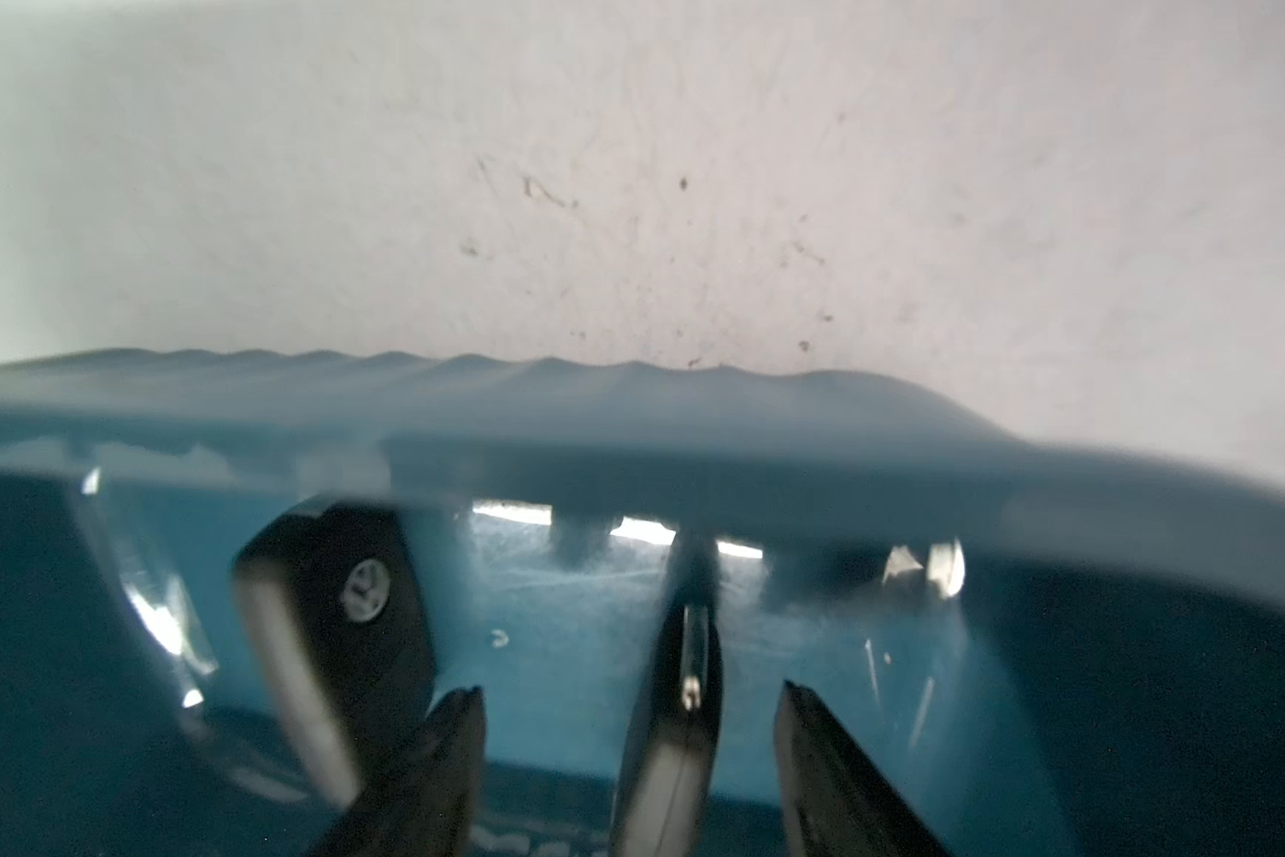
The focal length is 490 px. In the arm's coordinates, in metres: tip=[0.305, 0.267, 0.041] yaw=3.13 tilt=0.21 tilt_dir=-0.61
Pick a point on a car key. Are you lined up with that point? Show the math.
Car key: pixel (679, 681)
Spot straight below the gripper: (636, 715)
Error right in the picture ≈ 0.009 m
Error up in the picture ≈ 0.009 m
Picture right, in the arm's axes = (cos(yaw), sin(yaw)) = (cos(3.13), sin(3.13)) = (-1.000, 0.012)
Picture up, in the arm's axes = (-sin(yaw), cos(yaw)) = (-0.012, -1.000)
Move = error right · picture right + error up · picture up = 0.009 · (-1.000, 0.012) + 0.009 · (-0.012, -1.000) = (-0.009, -0.009) m
New position = tip + move = (0.305, 0.267) + (-0.009, -0.009) = (0.296, 0.258) m
Distance to move = √((-0.009)² + (-0.009)²) = 0.013 m
Lined up (within 0.02 m)? 0.013 < 0.02, so yes
